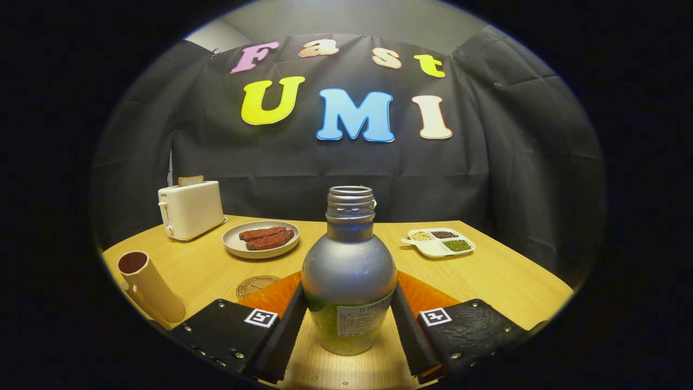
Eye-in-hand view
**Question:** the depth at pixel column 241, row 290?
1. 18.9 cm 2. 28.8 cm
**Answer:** 1. 18.9 cm

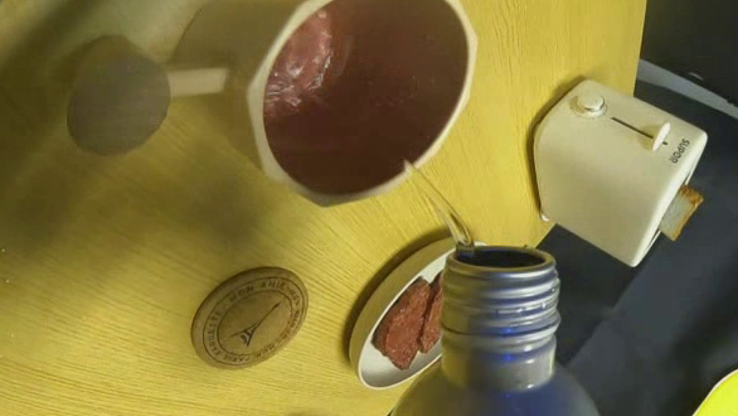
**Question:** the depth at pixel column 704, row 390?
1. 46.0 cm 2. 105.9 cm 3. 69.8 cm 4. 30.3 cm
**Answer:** 1. 46.0 cm

